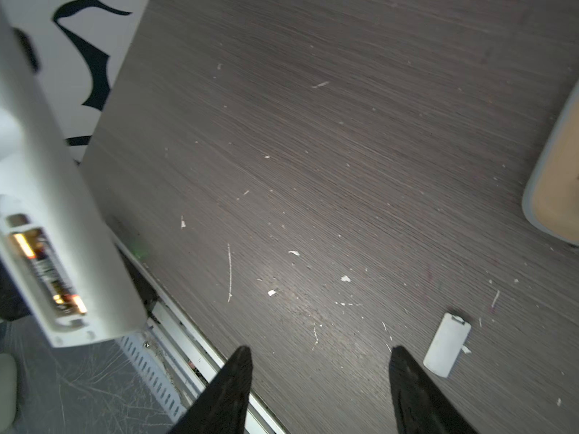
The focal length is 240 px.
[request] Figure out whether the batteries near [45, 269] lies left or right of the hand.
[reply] left
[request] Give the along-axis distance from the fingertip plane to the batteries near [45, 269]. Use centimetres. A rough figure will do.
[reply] 5 cm from the fingertips.
